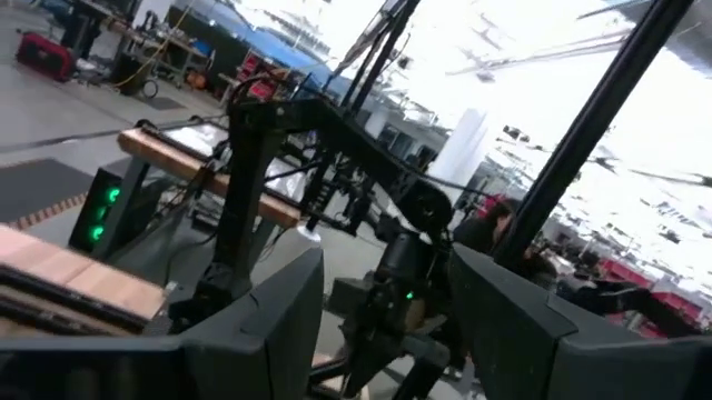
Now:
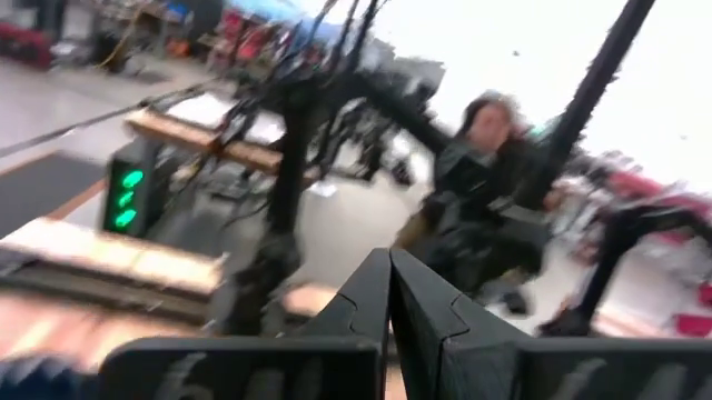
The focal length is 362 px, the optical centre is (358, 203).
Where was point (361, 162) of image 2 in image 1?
[344, 213]
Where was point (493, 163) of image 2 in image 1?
moved
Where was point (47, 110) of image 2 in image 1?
[53, 118]
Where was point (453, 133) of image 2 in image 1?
moved
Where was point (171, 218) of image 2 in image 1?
[149, 239]
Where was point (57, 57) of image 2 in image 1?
[79, 71]
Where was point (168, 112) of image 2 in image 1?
[163, 135]
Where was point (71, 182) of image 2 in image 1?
[56, 190]
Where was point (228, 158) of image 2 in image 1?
[214, 186]
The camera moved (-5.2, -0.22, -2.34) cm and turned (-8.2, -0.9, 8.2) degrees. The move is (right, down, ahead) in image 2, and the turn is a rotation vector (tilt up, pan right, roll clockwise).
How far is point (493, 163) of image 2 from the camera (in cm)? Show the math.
Same point in image 1: it moved, so can't triangulate
Depth by eye: about 43.4 cm
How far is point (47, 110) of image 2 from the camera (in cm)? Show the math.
Same point in image 1: (53, 118)
Lens distortion: small
Corrected for the turn = (53, 118) rotated by (8.2, 0.9, -8.2) degrees = (39, 109)
Parallax in x = 39 - 47 = -8 px, too small to triangulate
Depth by eye: about 317.1 cm
